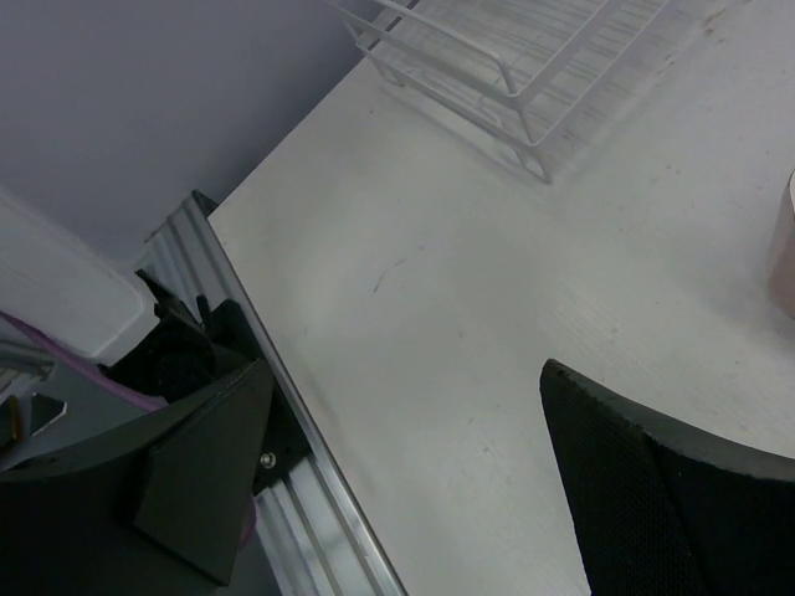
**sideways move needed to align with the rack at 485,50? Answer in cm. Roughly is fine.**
About 5 centimeters to the right.

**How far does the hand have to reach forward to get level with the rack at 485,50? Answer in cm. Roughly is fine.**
About 23 centimeters, forward only.

